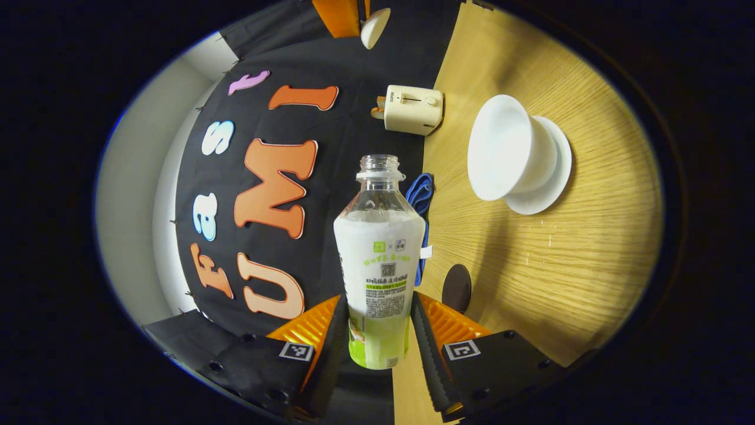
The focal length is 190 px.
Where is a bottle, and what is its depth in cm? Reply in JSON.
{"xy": [378, 225], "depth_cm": 9.4}
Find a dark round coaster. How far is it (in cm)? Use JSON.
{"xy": [457, 285], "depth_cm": 22.3}
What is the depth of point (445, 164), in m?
0.377
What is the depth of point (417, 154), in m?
0.614
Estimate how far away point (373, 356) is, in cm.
11.2
